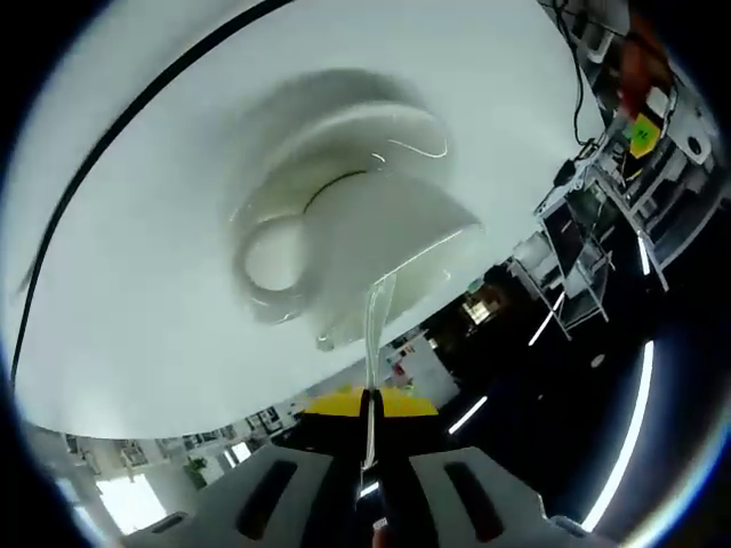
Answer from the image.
Question: Checking: how far is the surface at (x=475, y=264) from my camera right now? (in cm) Just the number.
Answer: 74.5

Question: What's the camera's distance to the surface at (x=484, y=258)? (in cm) Just the number.
Answer: 77.1

Question: depth from camera for the surface at (x=369, y=233)
(in cm) Just the number.
Answer: 8.2

